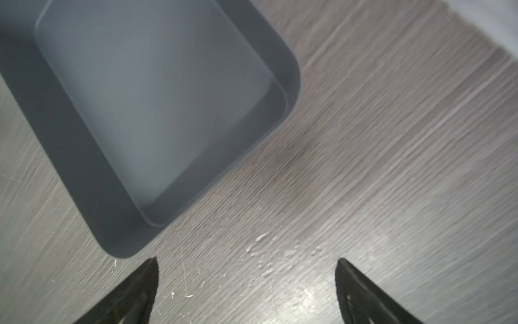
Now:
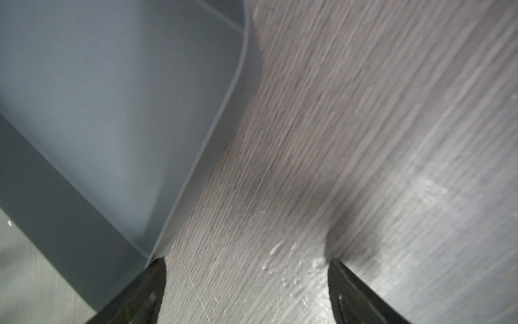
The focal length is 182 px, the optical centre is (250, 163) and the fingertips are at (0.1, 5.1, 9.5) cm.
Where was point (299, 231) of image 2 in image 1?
[281, 227]
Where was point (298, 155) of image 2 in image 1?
[296, 175]
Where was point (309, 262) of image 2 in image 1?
[282, 252]
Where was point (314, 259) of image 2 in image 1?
[287, 250]
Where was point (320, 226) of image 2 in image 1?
[297, 227]
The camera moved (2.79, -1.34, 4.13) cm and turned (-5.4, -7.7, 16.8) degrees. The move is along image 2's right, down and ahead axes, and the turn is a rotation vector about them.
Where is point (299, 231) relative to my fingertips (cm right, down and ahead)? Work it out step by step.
In image 1: (281, 227)
Lens distortion: small
Corrected for the turn = (281, 227) rotated by (5.4, 7.7, -16.8) degrees = (321, 195)
Disparity in y = 195 - 231 = -36 px
Pixels from centre = 195 - 163 = 32 px
Depth = (focal length * move down - pixels from centre * move ahead) / disparity = (182 * (-1.34) - 32 * 4.13) / (-36) = (-243.88 - 132.16) / (-36) = -376.04 / (-36) = 10.4 cm
Right of the camera: about 2.8 cm
Down from the camera: about 3.6 cm
Offset = (right, down, depth) - fingertips = (2.8, 3.6, 10.4) - (0.1, 5.1, 9.5) = (2.7, -1.5, 0.9) cm
Would closing now pinch that exact spot? maybe
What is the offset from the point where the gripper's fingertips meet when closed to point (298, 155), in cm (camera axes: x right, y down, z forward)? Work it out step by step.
In image 1: (296, 175)
Lens distortion: small
Corrected for the turn = (296, 175) rotated by (5.4, 7.7, -16.8) degrees = (322, 140)
Disparity in x = 322 - 298 = 24 px
Pixels from centre = 322 - 250 = 72 px
Depth = (focal length * move right - pixels from centre * move ahead) / disparity = (182 * 2.79 - 72 * 4.13) / 24 = (507.78 - 297.36) / 24 = 210.42 / 24 = 8.8 cm
Right of the camera = (x - centre x) * depth / focal length = (298 - 250) * 8.8 / 182 = 2.3 cm
Down from the camera = (y - centre y) * depth / focal length = (155 - 163) * 8.8 / 182 = -0.4 cm
Offset = (right, down, depth) - fingertips = (2.3, -0.4, 8.8) - (0.1, 5.1, 9.5) = (2.2, -5.5, -0.7) cm
Would closing now pinch that exact spot? no
